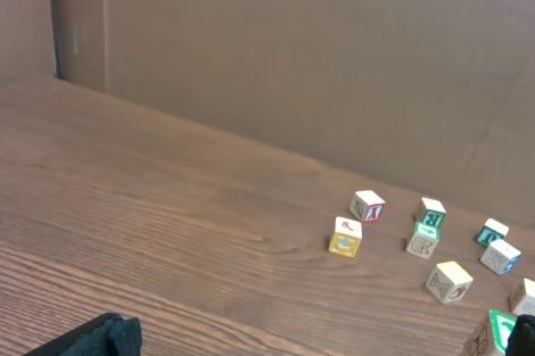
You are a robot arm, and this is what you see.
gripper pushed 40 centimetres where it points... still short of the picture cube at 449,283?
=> no
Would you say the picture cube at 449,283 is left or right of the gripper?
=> right
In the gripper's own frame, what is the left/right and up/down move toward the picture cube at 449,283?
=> right 14.4 centimetres, down 16.9 centimetres
